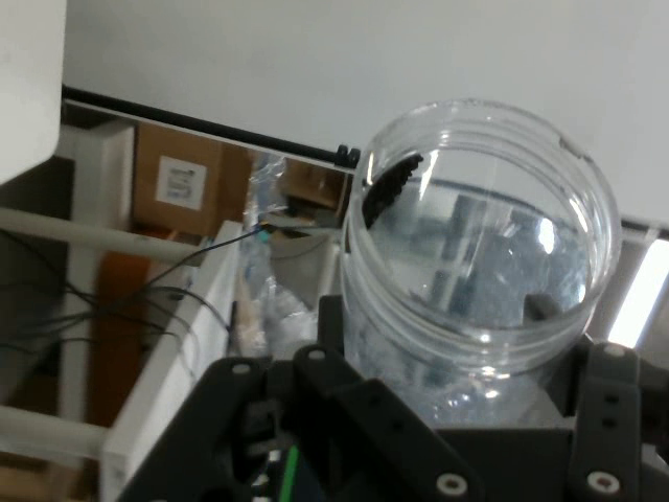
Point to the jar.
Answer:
(481,263)

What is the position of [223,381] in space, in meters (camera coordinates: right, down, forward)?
(-0.024, 0.028, 0.134)

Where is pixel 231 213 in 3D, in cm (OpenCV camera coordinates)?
(-23.3, -8.2, 141.7)

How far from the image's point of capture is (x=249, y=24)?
1.08 meters

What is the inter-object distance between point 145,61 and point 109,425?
822 mm

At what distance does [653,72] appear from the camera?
103.7 centimetres

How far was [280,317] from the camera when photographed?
2105 mm

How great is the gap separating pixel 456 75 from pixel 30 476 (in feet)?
4.31

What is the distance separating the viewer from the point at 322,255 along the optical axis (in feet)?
8.89

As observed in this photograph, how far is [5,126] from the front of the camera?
67.2 centimetres

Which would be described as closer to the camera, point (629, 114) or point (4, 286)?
point (629, 114)

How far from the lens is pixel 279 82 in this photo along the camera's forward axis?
1.12 metres

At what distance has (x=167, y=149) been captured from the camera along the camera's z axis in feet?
4.46

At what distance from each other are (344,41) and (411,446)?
1.04 metres

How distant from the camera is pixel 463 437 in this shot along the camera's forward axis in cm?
11.6

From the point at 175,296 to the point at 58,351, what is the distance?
0.68 metres

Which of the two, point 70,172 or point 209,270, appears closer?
point 209,270

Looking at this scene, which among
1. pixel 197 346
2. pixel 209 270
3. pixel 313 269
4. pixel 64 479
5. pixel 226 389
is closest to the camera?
pixel 226 389
